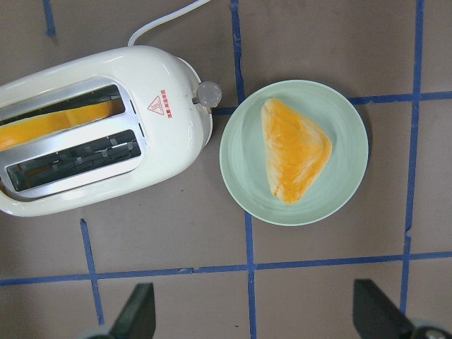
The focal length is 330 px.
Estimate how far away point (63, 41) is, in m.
0.430
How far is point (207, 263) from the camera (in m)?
0.500
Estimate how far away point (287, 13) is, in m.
0.422
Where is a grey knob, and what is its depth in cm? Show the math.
Position in the image: (208, 91)
Edges: (203, 106), (214, 82)
Span in the image = sqrt((214 - 203)**2 + (106 - 82)**2) = 26 px
True span ~ 2.5 cm
Distance from the camera = focal length * true span / span in the image = 330 * 2.5 / 26 = 31.7 cm
